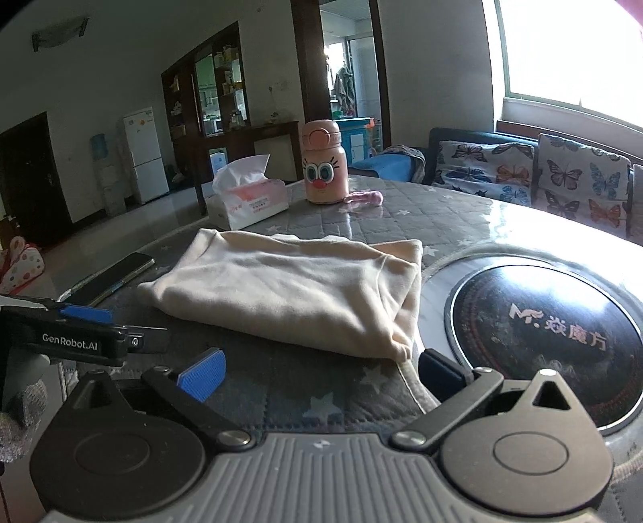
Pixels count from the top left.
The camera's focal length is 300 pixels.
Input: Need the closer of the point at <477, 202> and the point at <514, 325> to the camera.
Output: the point at <514, 325>
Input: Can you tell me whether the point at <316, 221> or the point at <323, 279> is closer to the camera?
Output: the point at <323, 279>
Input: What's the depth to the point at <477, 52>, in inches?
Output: about 51.2 inches
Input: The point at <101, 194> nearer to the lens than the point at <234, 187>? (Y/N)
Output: N
